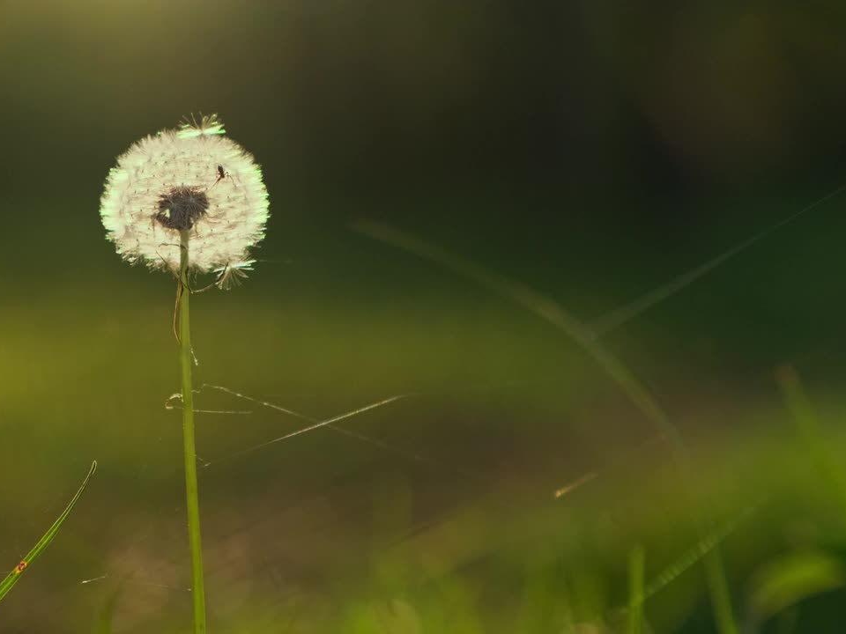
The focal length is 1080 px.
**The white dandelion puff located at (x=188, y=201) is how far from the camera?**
28.5 cm

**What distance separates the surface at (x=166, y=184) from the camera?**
29.3 cm

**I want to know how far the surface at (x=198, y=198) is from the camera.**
28.6 cm

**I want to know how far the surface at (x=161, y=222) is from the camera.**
28.9 cm

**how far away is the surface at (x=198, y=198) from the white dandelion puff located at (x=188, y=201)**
0.3 cm

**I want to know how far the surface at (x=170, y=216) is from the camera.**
28.5 cm

